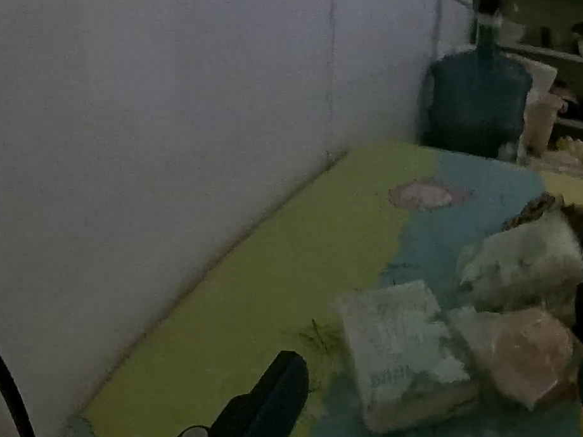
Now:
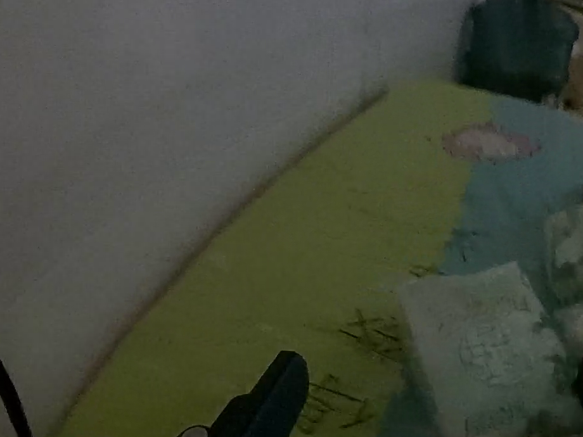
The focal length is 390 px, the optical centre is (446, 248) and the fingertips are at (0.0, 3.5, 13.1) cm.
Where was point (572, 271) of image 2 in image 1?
[470, 286]
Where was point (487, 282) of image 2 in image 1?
[397, 292]
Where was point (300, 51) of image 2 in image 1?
[272, 123]
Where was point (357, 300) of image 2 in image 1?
[313, 313]
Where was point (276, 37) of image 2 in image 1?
[253, 112]
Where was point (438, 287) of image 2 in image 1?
[362, 296]
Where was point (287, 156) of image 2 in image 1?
[259, 212]
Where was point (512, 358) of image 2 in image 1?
[406, 338]
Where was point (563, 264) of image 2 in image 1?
[464, 282]
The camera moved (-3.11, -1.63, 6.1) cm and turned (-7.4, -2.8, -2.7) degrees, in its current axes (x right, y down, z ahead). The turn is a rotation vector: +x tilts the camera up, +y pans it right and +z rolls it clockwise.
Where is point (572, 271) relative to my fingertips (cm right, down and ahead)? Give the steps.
Match in image 1: (470, 286)
Lens distortion: small
Without the rotation = (470, 286) rotated by (7.4, 2.8, 2.7) degrees = (488, 237)
Shift in x = 488 - 572 = -84 px
Pixels from centre = 488 - 446 = 42 px
Depth = (focal length × move right - pixels from centre × move ahead) / shift = (390 × (-3.11) - 42 × 6.1) / (-84) = (-1212.9 - 256.2) / (-84) = -1469.1 / (-84) = 17.5 cm
Right of the camera ≈ 5.9 cm
Down from the camera ≈ 1.1 cm
From the fingertips = (right, down, depth) - fingertips = (5.9, 1.1, 17.5) - (0.0, 3.5, 13.1) = (5.9, -2.4, 4.4) cm
Would closing now pinch that exact spot? no
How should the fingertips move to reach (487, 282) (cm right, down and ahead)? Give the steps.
Match in image 1: (397, 292)
Lens distortion: small
Without the rotation = (397, 292) rotated by (7.4, 2.8, 2.7) degrees = (416, 239)
Shift in x = 416 - 487 = -71 px
Pixels from centre = 416 - 446 = -30 px
Depth = (focal length × move right - pixels from centre × move ahead) / shift = (390 × (-3.11) - (-30) × 6.1) / (-71) = (-1212.9 - (-183)) / (-71) = -1029.9 / (-71) = 14.5 cm
Right of the camera = (x - centre x) × depth / focal length = (487 - 446) × 14.5 / 390 = 1.5 cm
Down from the camera = (y - centre y) × depth / focal length = (282 - 248) × 14.5 / 390 = 1.3 cm
From the fingertips = (right, down, depth) - fingertips = (1.5, 1.3, 14.5) - (0.0, 3.5, 13.1) = (1.5, -2.2, 1.4) cm
Would closing now pinch that exact spot? no
